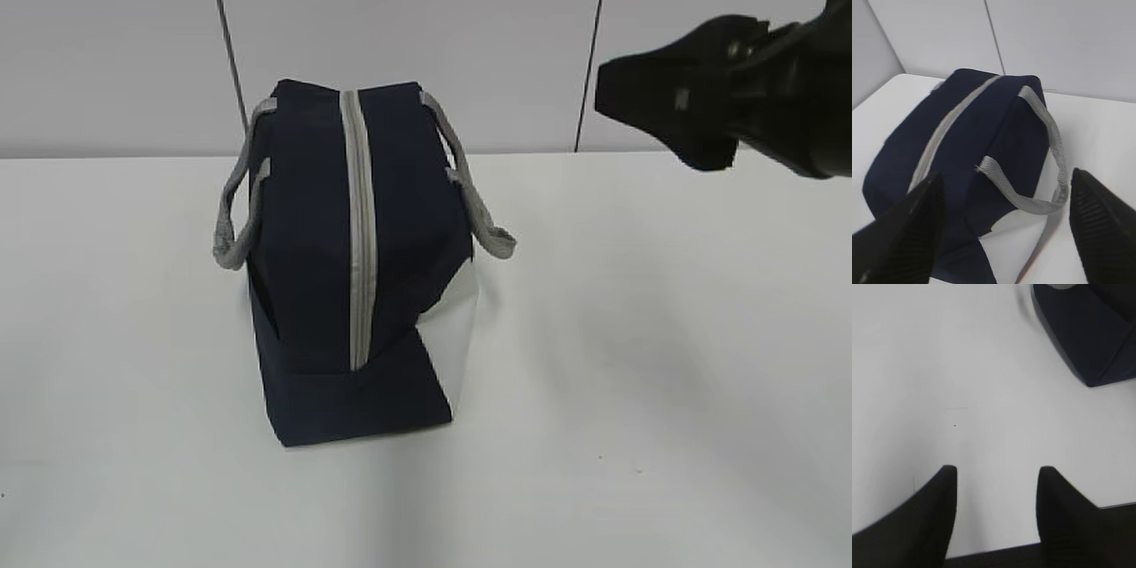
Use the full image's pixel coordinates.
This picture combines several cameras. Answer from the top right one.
Q: How far must I translate sideways so my jaws align with the grey handle located at [1051, 136]?
A: right 2.4 in
Q: How far is the grey handle located at [1051, 136] beyond where the jaws currently end, along the gripper axis?
A: 8.9 in
